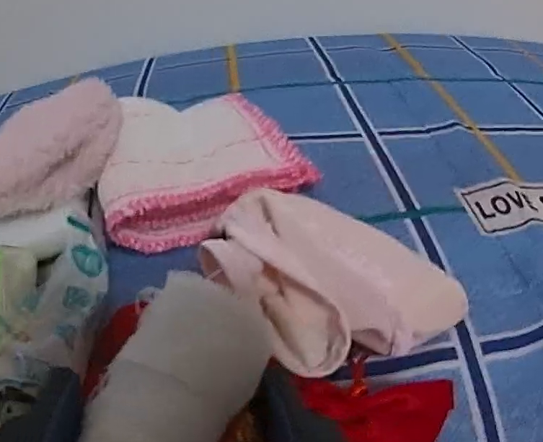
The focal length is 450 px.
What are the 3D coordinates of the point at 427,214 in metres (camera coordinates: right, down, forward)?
(0.069, -0.004, 0.187)

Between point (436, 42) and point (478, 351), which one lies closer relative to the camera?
point (478, 351)

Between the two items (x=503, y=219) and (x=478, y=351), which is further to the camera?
(x=503, y=219)

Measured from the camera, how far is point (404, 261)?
0.137m

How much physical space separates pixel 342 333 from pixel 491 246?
0.310 ft

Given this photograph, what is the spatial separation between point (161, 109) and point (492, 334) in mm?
180

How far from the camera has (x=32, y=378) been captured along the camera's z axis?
95 millimetres

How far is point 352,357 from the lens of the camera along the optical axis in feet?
0.412

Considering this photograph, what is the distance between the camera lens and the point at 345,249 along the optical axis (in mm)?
130

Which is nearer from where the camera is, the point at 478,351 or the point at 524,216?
the point at 478,351

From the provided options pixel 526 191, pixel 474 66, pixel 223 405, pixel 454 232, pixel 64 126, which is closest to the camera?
pixel 223 405

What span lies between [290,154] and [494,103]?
175mm

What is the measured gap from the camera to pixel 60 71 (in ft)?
1.201

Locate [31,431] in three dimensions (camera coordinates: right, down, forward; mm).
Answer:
(-45, 41, 69)

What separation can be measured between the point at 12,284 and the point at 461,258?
16.4 cm

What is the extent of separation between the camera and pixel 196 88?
1.001ft

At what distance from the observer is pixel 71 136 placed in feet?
0.500

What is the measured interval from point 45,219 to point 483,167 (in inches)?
8.25

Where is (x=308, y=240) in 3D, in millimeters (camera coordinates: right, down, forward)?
(11, 5, 130)

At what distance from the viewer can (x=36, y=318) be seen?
4.26 inches

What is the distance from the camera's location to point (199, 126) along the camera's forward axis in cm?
20.6

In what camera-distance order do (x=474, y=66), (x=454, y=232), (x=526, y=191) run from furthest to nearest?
(x=474, y=66) > (x=526, y=191) > (x=454, y=232)

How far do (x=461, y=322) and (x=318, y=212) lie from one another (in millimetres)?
64
